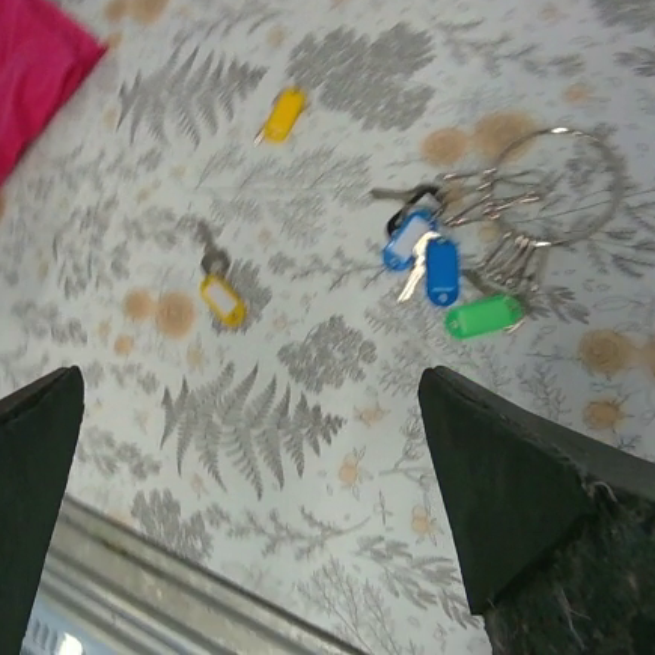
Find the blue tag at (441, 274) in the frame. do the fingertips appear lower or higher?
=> Lower
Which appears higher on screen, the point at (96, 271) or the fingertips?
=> The point at (96, 271)
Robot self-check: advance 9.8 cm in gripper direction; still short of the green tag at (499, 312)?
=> Yes
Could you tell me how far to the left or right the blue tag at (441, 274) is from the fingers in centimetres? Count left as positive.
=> -12.9
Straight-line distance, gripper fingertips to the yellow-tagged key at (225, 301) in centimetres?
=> 33.1
